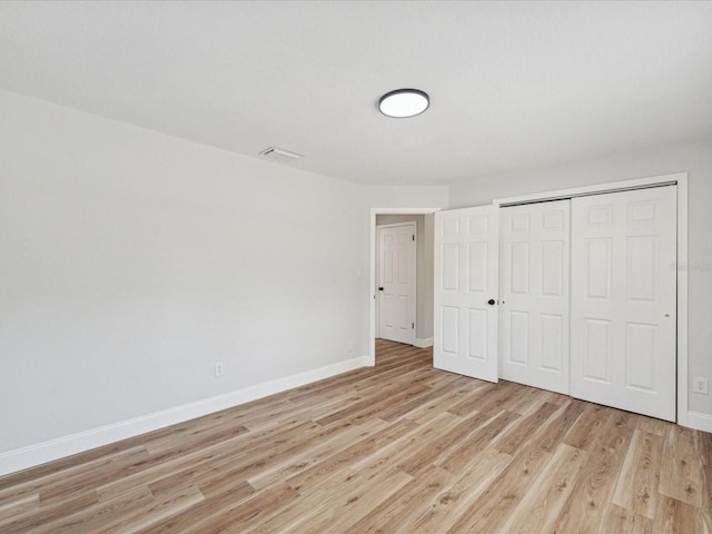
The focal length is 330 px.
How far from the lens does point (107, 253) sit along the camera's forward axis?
8.45 feet

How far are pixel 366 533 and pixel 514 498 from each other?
925 mm

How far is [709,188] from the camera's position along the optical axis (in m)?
2.83

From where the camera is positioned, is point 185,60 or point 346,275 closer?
point 185,60

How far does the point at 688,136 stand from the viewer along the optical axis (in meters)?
2.79

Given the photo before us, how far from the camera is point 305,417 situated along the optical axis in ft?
9.98

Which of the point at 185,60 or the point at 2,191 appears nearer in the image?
the point at 185,60

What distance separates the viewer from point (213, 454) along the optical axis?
2449mm

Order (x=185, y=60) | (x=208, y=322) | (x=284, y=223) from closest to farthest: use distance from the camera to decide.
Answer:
1. (x=185, y=60)
2. (x=208, y=322)
3. (x=284, y=223)

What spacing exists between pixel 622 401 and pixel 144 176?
4.81m

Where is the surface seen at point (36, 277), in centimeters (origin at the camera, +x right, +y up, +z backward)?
(-220, -7, -230)

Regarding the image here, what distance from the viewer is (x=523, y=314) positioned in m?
3.92

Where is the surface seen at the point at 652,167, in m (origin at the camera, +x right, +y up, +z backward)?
(2.73, 0.92, -3.08)

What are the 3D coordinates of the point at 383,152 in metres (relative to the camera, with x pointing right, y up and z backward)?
(0.27, 1.12, -3.27)

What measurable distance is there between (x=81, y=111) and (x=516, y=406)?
176 inches

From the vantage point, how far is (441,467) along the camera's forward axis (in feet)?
7.50

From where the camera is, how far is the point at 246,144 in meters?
3.07

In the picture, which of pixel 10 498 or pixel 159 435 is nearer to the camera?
pixel 10 498

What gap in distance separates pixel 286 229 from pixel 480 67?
2480 millimetres

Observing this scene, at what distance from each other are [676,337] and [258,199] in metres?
4.13

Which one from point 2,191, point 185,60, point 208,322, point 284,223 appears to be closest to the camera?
point 185,60

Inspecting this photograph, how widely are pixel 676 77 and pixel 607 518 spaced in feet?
8.33

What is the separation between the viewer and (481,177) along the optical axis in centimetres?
418
